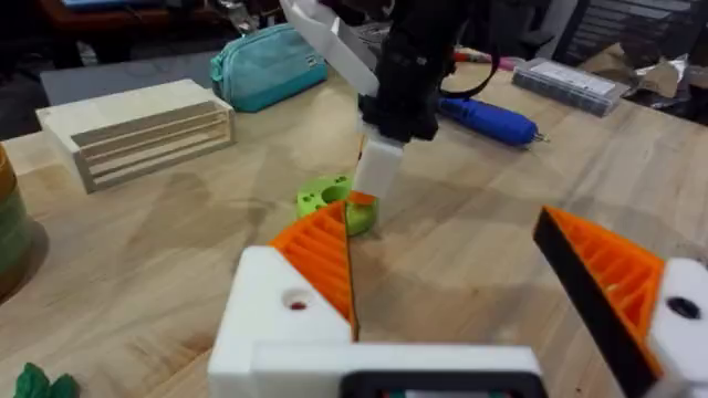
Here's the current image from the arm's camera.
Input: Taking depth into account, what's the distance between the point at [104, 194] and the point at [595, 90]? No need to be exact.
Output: Estimated: 817 millimeters.
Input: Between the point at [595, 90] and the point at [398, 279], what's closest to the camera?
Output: The point at [398, 279] sits closer.
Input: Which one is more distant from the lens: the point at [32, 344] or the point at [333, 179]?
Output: The farther one is the point at [333, 179].
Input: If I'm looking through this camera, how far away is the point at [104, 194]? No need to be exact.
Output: Approximately 430 millimeters.
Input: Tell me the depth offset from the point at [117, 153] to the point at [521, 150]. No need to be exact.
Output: 166 millimeters farther.
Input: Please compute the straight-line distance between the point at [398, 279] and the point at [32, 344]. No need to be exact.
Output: I'd say 291 millimeters.
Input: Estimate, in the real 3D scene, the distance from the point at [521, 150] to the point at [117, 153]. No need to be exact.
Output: About 542 millimeters apart.
